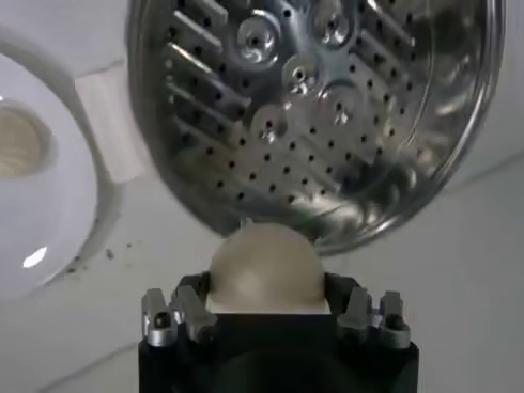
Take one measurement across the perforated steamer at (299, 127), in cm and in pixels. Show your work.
Physical size ≈ 28.1 cm
Endpoints: (139, 127), (478, 127)
Apparent size = 478 − 139 = 339 px
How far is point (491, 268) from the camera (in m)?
0.612
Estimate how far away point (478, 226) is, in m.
0.566
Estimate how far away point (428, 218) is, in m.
0.570
